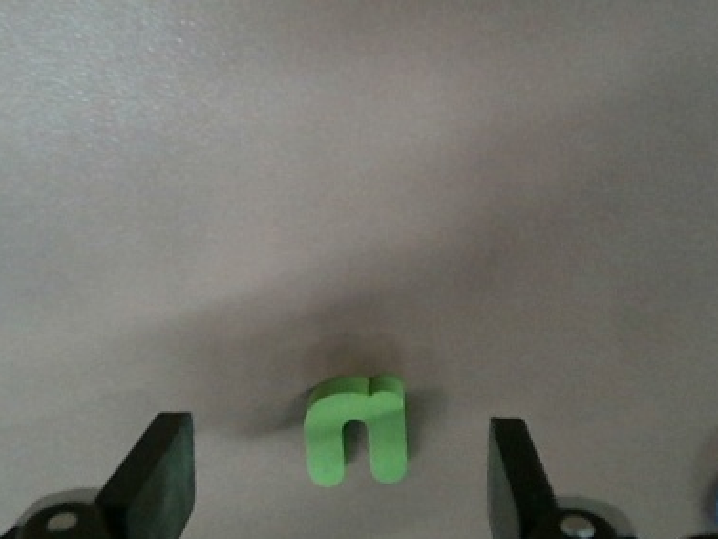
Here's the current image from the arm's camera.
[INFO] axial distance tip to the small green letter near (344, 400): 0.9 centimeters
